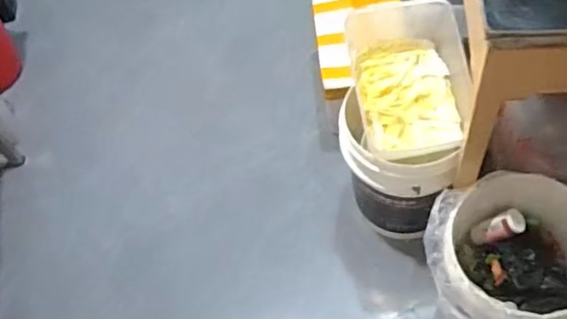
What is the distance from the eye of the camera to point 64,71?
2.084 m

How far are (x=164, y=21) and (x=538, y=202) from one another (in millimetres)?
1523

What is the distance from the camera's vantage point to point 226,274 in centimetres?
162.1

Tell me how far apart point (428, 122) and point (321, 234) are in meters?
0.460

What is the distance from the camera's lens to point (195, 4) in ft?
7.537

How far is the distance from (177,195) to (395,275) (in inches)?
27.11

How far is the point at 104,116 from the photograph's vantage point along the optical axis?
6.508ft

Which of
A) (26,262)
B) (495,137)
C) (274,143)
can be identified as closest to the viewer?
(495,137)

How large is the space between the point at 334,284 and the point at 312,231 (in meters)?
0.164

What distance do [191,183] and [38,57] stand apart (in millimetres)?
761

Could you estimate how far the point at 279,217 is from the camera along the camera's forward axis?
1666mm

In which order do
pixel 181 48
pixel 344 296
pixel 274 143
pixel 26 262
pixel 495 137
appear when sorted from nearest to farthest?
pixel 495 137 → pixel 344 296 → pixel 26 262 → pixel 274 143 → pixel 181 48

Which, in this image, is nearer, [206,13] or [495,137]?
[495,137]

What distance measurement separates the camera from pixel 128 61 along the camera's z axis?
2.125 metres

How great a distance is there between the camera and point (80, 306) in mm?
1589

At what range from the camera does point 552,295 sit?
116.8cm

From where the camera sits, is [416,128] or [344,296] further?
[344,296]

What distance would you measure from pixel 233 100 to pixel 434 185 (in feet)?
2.960

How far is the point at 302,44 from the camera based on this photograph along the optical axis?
202.4 centimetres

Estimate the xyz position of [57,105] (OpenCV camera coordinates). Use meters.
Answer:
(-0.725, -0.171, 2.006)

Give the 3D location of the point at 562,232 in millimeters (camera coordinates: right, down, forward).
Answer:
(614, 161, 1240)

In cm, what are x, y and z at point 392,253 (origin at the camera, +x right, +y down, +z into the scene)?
(27.7, 23.8, 146.9)

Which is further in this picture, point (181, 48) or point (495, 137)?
point (181, 48)
